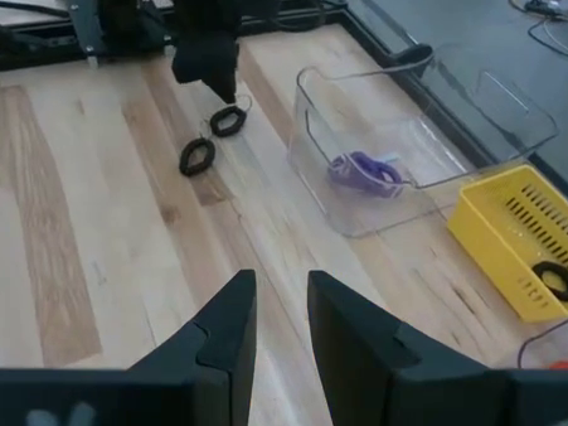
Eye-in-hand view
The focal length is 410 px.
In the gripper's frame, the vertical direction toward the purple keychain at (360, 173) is down.
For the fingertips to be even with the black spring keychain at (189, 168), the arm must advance 35.6 cm.
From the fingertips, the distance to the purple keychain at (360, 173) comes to 38.4 cm.
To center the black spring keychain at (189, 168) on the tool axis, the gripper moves 7.3 cm left and 5.9 cm down.
